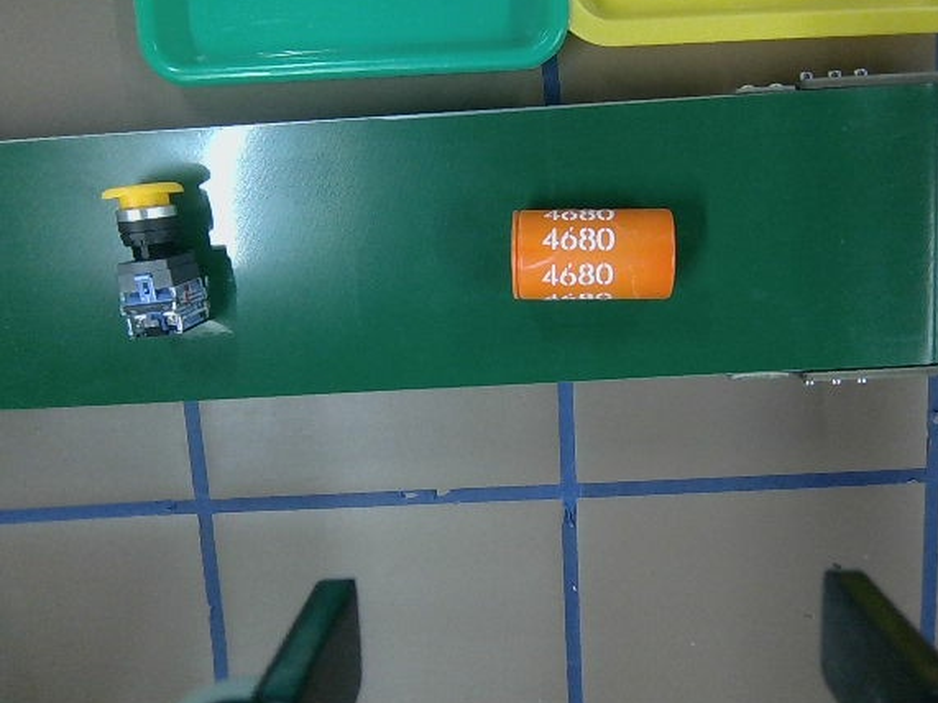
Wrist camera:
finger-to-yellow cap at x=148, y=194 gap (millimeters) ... 336
